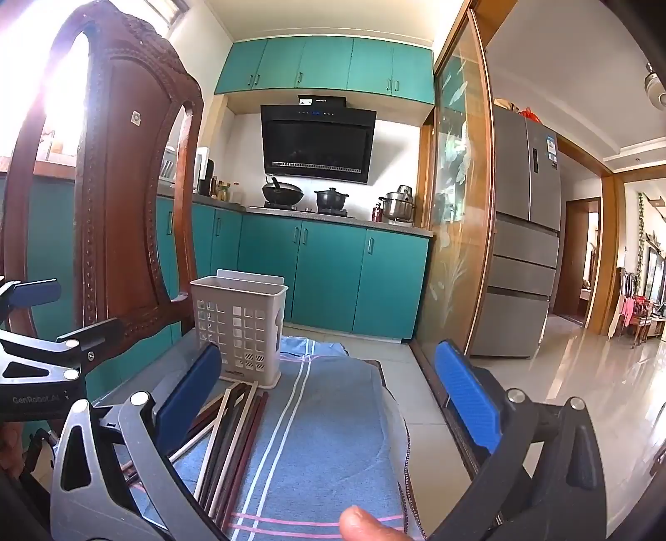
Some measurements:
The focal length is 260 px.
Q1. Which of the point at (319,85) or the point at (463,467) is the shorter distance from the camera?
A1. The point at (463,467) is closer.

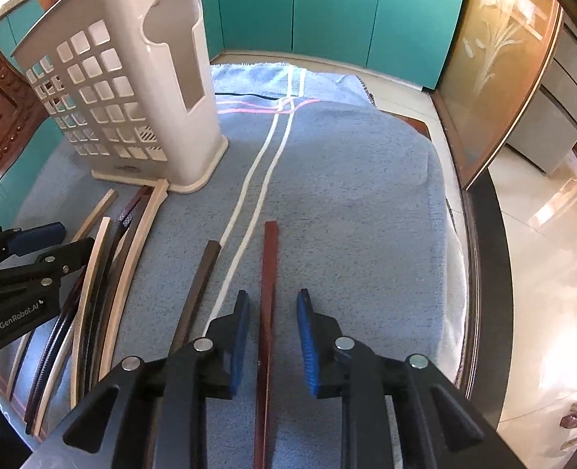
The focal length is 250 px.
Q2. Which of the point at (479,196) or the point at (206,380) is the shorter distance from the camera?
A2. The point at (206,380) is closer.

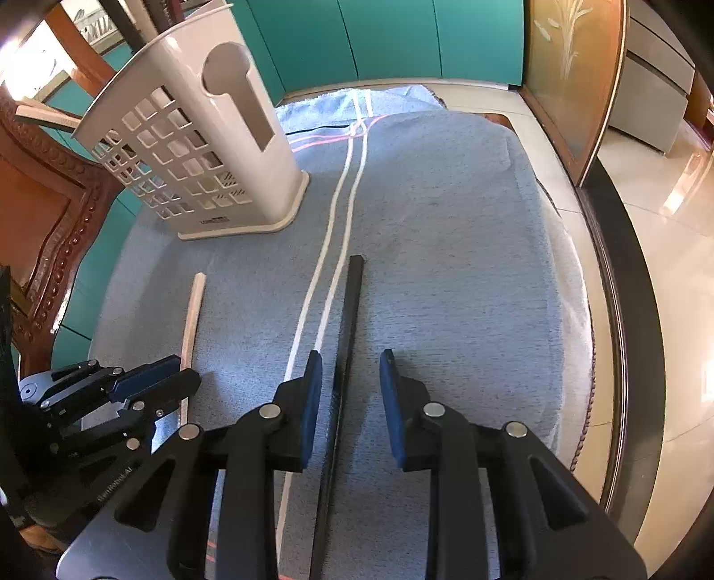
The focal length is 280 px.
Q3. Which of the point at (258,64) or the point at (429,275) is the shorter distance from the camera?
A3. The point at (429,275) is closer.

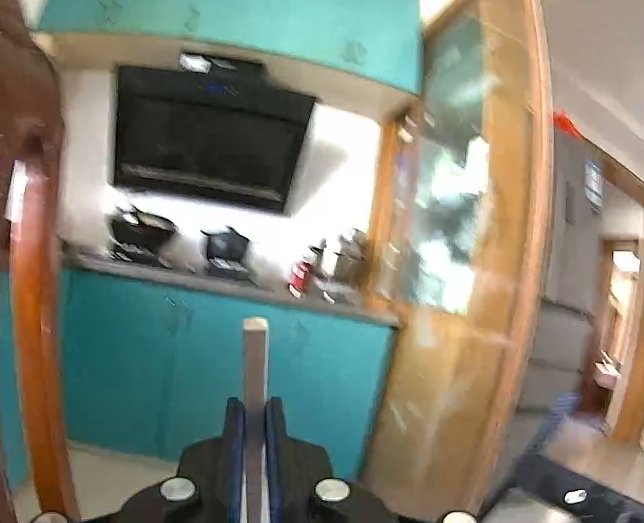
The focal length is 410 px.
Q4. Which of the point at (89,183) or the point at (478,55) is the shorter distance from the camera?
A4. The point at (478,55) is closer.

